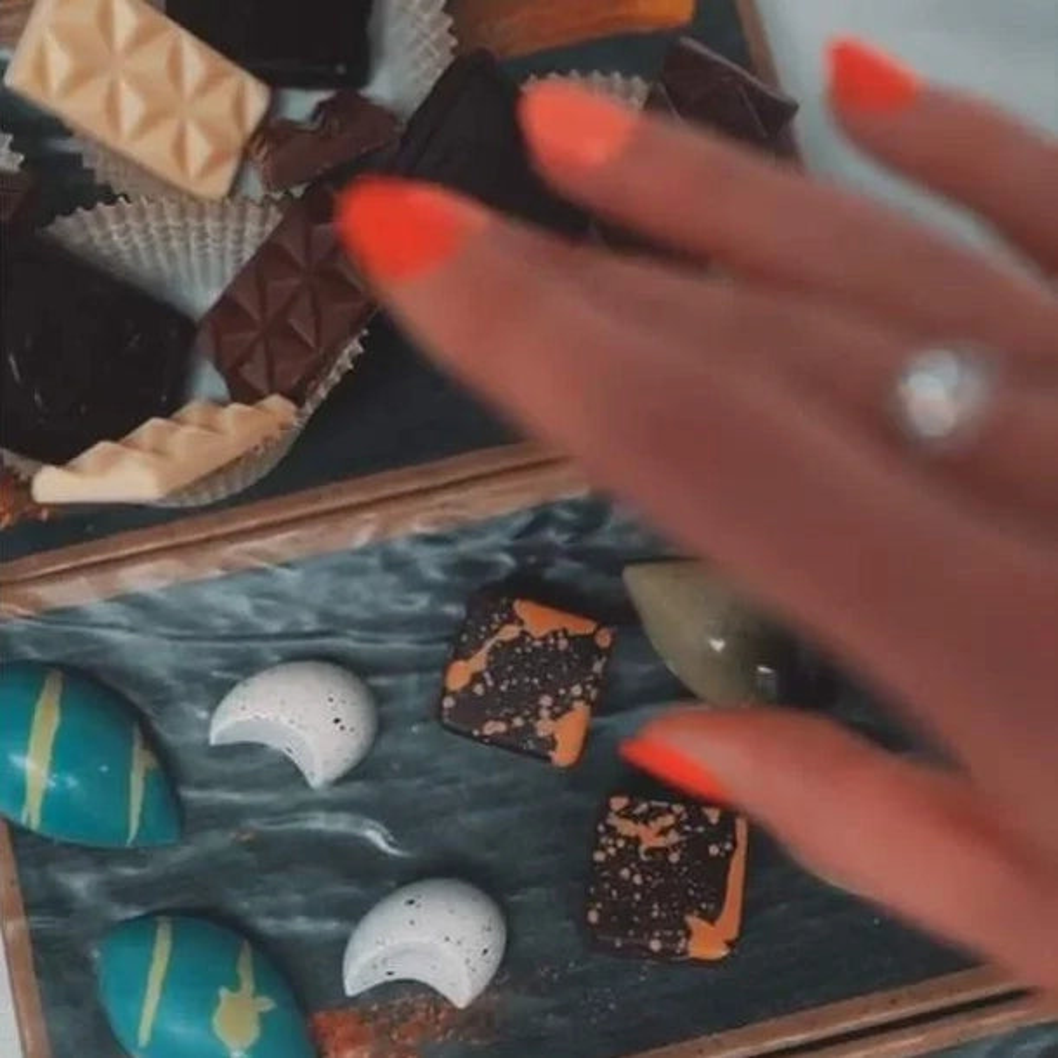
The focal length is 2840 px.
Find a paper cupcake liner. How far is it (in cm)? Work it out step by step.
Position in the image: (604, 85)
Opposite edges: (528, 78), (649, 92)
Apparent span = sqrt((649 - 528)^2 + (92 - 78)^2) = 122 px
Actual span: about 2.3 cm
Distance from the camera = focal length * actual span / apparent span = 2840 * 2.3 / 122 = 53.5 cm
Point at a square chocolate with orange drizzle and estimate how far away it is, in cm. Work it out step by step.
Position in the image: (526, 677)
Opposite edges: (458, 635), (590, 718)
Apparent span = sqrt((590 - 458)^2 + (718 - 635)^2) = 156 px
Actual span: about 2.8 cm
Distance from the camera = focal length * actual span / apparent span = 2840 * 2.8 / 156 = 51.0 cm
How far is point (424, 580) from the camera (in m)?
0.524
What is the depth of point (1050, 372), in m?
0.329
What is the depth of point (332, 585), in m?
0.524
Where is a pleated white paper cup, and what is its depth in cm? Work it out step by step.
Position in the image: (188, 285)
Opposite edges: (146, 202), (267, 472)
Apparent span = sqrt((267 - 146)^2 + (472 - 202)^2) = 296 px
Actual span: about 5.6 cm
Distance from the camera = focal length * actual span / apparent span = 2840 * 5.6 / 296 = 53.7 cm
